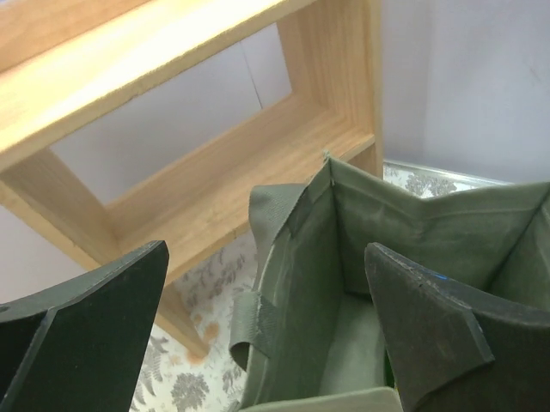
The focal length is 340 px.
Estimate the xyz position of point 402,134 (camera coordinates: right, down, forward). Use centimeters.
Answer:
(28.1, -15.6, 70.1)

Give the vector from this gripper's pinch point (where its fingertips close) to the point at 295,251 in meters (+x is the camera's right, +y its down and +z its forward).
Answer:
(0.027, 0.023, 0.178)

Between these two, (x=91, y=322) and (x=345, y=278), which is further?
(x=345, y=278)

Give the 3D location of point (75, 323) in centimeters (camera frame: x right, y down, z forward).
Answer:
(-4.6, 2.7, 7.9)

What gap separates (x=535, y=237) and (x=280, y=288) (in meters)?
0.221

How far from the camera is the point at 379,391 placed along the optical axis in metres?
0.202

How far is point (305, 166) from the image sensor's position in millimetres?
461

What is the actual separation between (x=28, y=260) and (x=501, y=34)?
2.526 feet

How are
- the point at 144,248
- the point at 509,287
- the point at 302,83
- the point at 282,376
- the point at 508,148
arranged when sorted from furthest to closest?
the point at 508,148, the point at 302,83, the point at 509,287, the point at 282,376, the point at 144,248

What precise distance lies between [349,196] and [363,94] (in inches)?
6.50

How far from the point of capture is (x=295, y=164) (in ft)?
1.533

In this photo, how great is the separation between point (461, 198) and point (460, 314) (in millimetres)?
239

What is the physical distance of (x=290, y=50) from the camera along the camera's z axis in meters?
0.521

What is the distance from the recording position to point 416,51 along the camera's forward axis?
0.559 metres

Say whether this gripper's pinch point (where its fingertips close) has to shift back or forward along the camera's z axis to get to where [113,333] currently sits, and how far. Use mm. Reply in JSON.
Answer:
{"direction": "back", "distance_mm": 50}

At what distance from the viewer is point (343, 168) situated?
12.78 inches

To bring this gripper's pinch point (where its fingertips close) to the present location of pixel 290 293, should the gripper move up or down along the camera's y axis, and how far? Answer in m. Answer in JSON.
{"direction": "down", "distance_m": 0.062}

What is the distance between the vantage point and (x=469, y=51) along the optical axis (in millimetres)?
516

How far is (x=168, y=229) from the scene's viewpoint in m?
0.449

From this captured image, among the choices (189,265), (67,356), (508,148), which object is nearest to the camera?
(67,356)

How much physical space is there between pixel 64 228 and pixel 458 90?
61.7 centimetres

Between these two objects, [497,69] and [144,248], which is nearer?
[144,248]

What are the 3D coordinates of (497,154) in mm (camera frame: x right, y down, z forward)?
(427, -101, 621)

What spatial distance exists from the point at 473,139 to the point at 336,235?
399 millimetres

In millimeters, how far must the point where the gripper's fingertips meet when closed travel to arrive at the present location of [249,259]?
506

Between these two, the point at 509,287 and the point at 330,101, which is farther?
the point at 330,101

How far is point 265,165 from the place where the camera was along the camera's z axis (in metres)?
0.484
